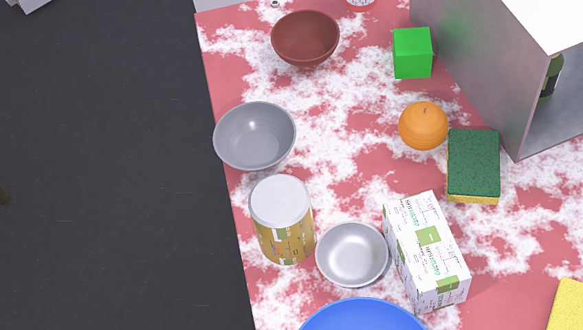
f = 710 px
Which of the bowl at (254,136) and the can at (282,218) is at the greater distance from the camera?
The bowl

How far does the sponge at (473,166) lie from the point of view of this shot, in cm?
93.4 centimetres

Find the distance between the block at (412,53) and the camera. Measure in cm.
101.3 centimetres

